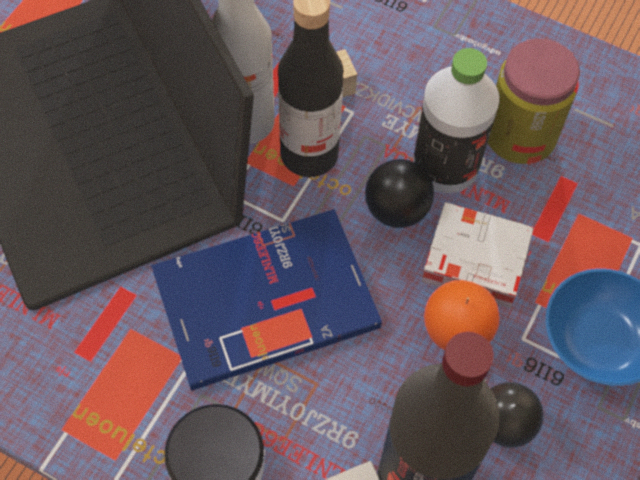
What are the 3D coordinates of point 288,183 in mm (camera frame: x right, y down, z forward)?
(-32, -57, 1056)

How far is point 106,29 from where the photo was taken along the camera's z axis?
1127 millimetres

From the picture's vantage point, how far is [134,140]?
106.1 cm

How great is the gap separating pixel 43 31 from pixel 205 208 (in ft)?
0.928

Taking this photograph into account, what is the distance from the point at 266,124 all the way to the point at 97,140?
6.74 inches

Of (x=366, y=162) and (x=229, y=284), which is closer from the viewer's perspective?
(x=229, y=284)

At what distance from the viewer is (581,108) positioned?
1105 mm

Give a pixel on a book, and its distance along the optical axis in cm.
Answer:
(264,298), 98.0 cm

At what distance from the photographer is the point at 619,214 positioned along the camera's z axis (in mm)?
1046

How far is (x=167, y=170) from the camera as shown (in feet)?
3.431

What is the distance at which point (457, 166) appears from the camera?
3.314ft

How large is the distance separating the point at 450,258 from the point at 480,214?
57mm

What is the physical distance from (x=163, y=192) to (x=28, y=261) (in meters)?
0.144

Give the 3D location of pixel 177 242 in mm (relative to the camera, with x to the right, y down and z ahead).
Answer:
(-137, 2, 1010)

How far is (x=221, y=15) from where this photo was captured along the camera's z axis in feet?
3.049

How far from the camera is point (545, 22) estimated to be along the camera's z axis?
1157 millimetres

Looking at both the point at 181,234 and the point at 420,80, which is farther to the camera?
the point at 420,80

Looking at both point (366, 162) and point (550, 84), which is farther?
point (366, 162)

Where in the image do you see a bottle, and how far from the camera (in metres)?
(310, 93), 0.935 metres
